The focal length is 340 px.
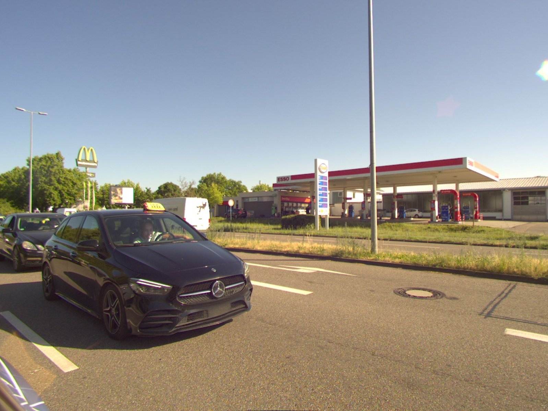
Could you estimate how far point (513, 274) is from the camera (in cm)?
700

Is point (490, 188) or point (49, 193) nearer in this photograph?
point (490, 188)

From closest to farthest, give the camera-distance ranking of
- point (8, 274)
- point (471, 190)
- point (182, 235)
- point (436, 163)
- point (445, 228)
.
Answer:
point (182, 235) < point (8, 274) < point (445, 228) < point (436, 163) < point (471, 190)

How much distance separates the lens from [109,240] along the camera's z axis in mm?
4438

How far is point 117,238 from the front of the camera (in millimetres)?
5512

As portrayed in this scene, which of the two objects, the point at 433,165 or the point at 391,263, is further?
the point at 433,165

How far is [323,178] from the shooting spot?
3182 centimetres

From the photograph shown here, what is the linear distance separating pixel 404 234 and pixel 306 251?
671 inches

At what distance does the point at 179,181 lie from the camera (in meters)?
46.3

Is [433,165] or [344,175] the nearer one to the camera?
[433,165]

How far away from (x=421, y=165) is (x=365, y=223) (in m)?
7.65

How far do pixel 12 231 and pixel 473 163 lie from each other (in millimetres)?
34591

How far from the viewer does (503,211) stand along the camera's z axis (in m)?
47.9

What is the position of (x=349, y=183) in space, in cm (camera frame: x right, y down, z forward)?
(999, -289, 4489)

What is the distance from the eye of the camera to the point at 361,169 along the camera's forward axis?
37497 mm

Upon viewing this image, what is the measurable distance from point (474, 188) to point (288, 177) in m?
29.0

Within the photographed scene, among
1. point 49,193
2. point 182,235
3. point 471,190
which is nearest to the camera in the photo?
point 182,235

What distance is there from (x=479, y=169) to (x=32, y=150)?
42236 millimetres

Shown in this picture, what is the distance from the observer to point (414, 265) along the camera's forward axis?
8.31 m

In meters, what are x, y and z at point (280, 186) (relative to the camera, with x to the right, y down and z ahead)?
(1.11, -2.99, 54.19)

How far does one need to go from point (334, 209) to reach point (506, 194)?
28519 mm

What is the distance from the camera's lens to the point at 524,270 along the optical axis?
7016 mm

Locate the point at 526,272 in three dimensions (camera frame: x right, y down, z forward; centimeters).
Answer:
(526, 134, 700)
